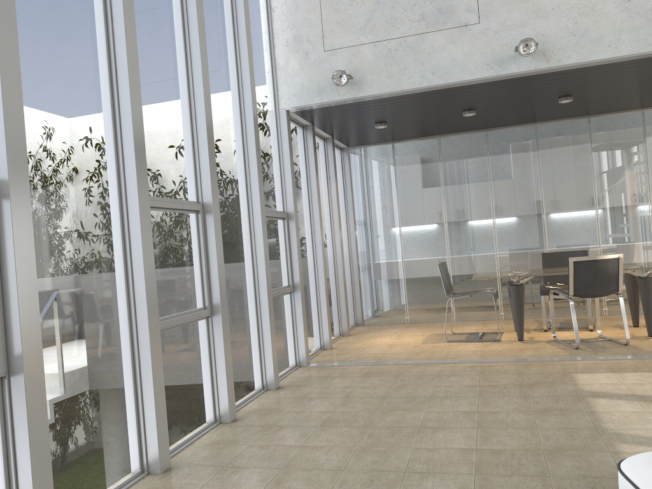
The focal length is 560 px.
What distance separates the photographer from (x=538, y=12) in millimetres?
5199

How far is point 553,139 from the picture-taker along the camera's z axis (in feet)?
25.4

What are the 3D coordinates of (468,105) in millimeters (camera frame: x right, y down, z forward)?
(1622, -1579, 6409)

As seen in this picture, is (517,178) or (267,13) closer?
(267,13)

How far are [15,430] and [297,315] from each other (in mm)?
3653

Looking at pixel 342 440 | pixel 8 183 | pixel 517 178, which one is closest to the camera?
pixel 8 183

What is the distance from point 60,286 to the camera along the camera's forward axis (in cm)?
276

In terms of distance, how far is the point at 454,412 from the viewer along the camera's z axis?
3921mm

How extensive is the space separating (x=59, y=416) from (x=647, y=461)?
8.13ft

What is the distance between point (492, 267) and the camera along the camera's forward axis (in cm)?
797

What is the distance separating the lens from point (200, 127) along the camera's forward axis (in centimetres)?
414

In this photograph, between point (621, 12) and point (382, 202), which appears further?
point (382, 202)

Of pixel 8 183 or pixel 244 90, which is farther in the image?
pixel 244 90

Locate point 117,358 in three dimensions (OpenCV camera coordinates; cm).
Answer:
(-116, 63, 313)

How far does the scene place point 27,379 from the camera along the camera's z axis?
2.37 metres

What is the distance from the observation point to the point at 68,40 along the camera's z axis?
9.69ft

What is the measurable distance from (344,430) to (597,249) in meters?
5.35

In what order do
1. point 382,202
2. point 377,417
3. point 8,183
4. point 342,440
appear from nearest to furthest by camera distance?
1. point 8,183
2. point 342,440
3. point 377,417
4. point 382,202

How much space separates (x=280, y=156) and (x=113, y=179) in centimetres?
284

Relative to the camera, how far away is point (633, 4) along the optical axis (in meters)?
4.98

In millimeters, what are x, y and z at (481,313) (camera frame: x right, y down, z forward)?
(2217, 984, 8040)

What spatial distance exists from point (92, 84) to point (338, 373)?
3.45 metres

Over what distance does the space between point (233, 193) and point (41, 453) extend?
2721 millimetres
